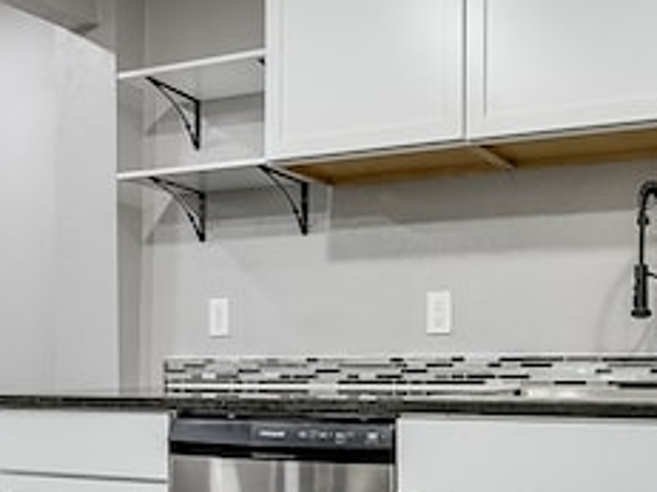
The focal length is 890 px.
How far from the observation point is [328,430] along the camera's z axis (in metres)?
1.84

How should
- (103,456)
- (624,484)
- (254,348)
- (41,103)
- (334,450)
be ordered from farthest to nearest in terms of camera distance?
(41,103) → (254,348) → (103,456) → (334,450) → (624,484)

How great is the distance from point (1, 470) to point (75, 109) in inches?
48.5

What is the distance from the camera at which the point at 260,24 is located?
2.93 meters

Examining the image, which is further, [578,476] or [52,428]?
[52,428]

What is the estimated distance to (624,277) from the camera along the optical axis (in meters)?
2.17

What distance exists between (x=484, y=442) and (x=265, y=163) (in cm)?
109

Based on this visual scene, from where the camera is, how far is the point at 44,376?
337 cm

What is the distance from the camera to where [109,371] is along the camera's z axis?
2.95 metres

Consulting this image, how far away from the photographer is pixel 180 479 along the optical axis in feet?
6.72

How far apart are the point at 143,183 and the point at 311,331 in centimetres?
70

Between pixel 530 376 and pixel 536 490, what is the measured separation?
71 centimetres

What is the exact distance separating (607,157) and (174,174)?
1227 millimetres

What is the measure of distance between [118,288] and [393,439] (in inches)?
57.2

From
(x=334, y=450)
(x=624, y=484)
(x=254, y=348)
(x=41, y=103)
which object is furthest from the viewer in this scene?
(x=41, y=103)

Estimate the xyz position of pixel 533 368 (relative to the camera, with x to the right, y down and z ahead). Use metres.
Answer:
(0.54, 0.32, 2.26)

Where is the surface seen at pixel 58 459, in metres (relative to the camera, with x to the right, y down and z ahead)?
(-0.63, 0.53, 2.29)

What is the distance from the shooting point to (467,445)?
1.67m

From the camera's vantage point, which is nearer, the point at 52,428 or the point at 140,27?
the point at 52,428

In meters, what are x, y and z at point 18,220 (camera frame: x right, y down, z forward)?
(-1.06, -0.06, 3.51)

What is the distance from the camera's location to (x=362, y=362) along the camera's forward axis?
2575mm

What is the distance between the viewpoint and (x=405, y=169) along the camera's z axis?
2.47m

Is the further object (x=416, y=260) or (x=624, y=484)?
(x=416, y=260)
